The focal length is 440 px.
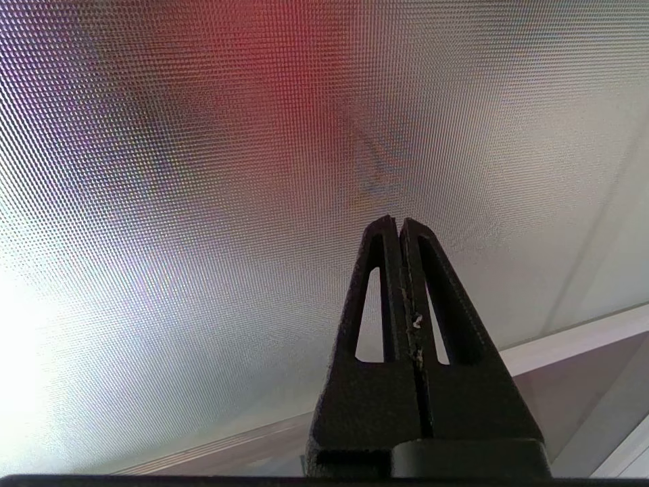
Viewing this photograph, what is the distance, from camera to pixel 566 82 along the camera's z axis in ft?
0.779

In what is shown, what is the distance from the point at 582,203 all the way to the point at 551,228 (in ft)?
0.086

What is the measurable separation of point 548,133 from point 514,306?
0.148m

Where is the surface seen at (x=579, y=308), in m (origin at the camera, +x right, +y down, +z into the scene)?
(0.214, 0.054, 0.350)

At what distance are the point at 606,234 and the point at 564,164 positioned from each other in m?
0.075

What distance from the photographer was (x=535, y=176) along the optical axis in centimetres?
27.5

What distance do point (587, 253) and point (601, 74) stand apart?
13.9 centimetres

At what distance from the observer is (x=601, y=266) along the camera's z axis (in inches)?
12.60

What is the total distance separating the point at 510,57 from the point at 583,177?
10.3 centimetres

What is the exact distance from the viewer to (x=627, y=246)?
30.8 cm

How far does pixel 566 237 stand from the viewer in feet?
0.998

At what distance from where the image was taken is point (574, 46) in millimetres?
224

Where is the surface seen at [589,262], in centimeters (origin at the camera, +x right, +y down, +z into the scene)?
(20.4, 1.5, 31.9)

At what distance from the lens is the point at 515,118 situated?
24.8 cm

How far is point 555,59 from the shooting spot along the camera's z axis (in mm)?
229

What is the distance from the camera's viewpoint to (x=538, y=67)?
23.3cm

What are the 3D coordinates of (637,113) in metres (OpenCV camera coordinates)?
(0.186, -0.077, 0.244)
